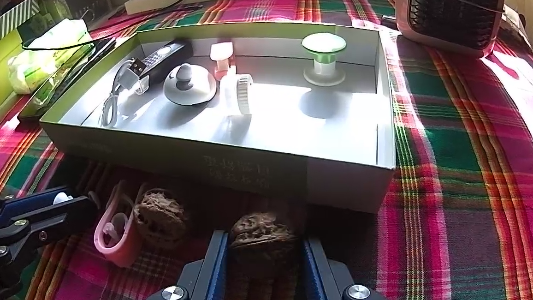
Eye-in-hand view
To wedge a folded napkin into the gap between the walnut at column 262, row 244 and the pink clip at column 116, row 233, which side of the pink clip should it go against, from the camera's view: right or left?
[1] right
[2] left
1
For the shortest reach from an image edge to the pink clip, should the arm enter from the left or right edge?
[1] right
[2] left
2
